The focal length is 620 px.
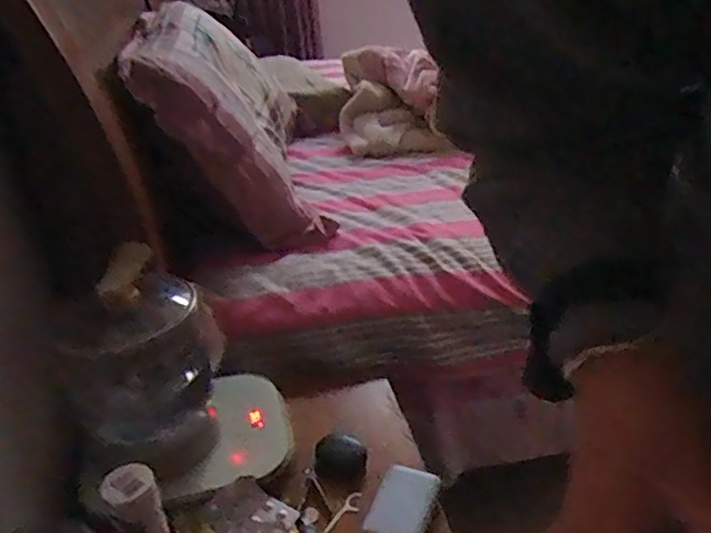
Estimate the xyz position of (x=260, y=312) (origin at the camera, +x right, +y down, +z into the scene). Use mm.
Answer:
(-134, 64, 869)

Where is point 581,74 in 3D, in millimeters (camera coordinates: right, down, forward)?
(130, -110, 351)

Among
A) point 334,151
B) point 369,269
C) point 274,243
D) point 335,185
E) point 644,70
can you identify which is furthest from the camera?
point 334,151

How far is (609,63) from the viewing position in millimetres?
349

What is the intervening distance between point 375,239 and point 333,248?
0.238 ft

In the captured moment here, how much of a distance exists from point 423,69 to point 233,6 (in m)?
1.40

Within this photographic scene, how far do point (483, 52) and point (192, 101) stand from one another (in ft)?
2.09

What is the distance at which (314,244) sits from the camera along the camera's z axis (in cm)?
103.0

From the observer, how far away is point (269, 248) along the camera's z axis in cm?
103.7

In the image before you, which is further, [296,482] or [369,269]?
[369,269]

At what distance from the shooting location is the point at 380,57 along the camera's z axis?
154.0cm

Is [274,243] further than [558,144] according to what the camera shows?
Yes

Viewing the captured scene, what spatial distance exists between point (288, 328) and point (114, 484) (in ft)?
1.16

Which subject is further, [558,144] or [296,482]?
[296,482]

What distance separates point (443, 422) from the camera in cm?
95.3

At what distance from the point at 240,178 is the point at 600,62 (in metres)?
0.69

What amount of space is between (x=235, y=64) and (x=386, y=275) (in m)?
0.63

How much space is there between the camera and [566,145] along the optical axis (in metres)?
0.36

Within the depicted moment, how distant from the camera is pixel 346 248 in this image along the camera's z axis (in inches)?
40.42

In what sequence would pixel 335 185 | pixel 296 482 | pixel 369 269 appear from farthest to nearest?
pixel 335 185
pixel 369 269
pixel 296 482

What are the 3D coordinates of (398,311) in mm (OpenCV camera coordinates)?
(64, 67, 914)

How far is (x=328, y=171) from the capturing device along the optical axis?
4.266 ft

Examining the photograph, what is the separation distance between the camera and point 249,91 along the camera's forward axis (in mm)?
1314
